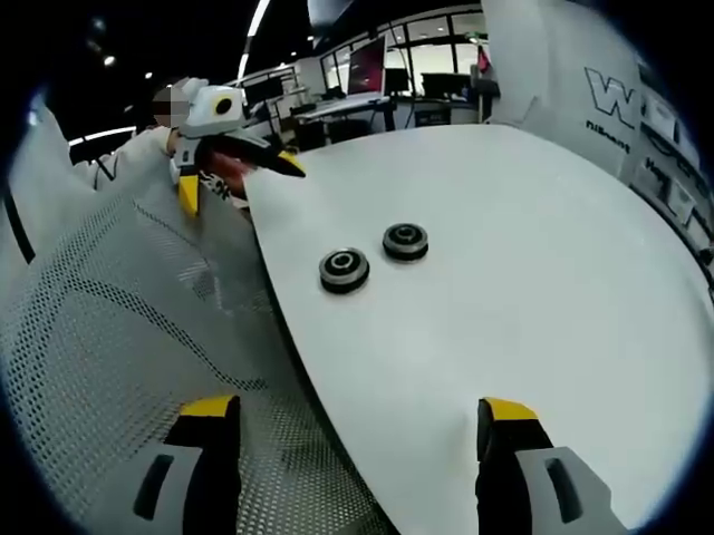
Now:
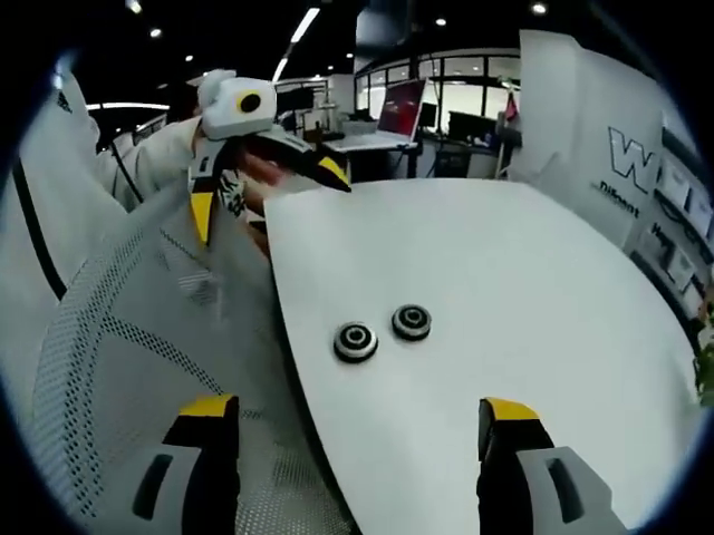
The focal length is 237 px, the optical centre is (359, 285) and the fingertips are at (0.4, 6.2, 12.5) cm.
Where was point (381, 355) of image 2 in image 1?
[373, 280]
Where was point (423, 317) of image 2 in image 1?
[417, 233]
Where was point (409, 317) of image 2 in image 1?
[401, 234]
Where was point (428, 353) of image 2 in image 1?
[426, 273]
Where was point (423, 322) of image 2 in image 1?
[418, 238]
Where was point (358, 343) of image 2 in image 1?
[346, 268]
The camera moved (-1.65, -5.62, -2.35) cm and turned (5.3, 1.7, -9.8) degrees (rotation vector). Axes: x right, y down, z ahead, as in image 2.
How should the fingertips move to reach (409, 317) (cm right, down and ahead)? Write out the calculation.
Match in image 1: (401, 234)
Lens distortion: small
Corrected for the turn = (401, 234) rotated by (-5.3, -1.7, 9.8) degrees = (399, 264)
Disparity in y = 264 - 317 = -53 px
Pixels from centre = 264 - 285 = -21 px
Depth = (focal length * move down - pixels from centre * move ahead) / disparity = (237 * (-5.62) - (-21) * (-2.35)) / (-53) = (-1331.94 - 49.35) / (-53) = -1381.29 / (-53) = 26.1 cm
Right of the camera = (x - centre x) * depth / focal length = (409 - 359) * 26.1 / 237 = 5.5 cm
Down from the camera = (y - centre y) * depth / focal length = (317 - 285) * 26.1 / 237 = 3.5 cm
Offset = (right, down, depth) - fingertips = (5.5, 3.5, 26.1) - (0.4, 6.2, 12.5) = (5.1, -2.7, 13.6) cm
Between the fingers? no
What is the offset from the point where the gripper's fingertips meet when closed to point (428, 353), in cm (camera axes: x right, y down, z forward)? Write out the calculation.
Match in image 1: (426, 273)
Lens distortion: too large to triangulate
Depth: about 23.9 cm
Right of the camera: about 7.4 cm
Down from the camera: about 7.4 cm
Offset = (right, down, depth) - fingertips = (7.4, 7.4, 23.9) - (0.4, 6.2, 12.5) = (7.0, 1.2, 11.4) cm
Between the fingers? no
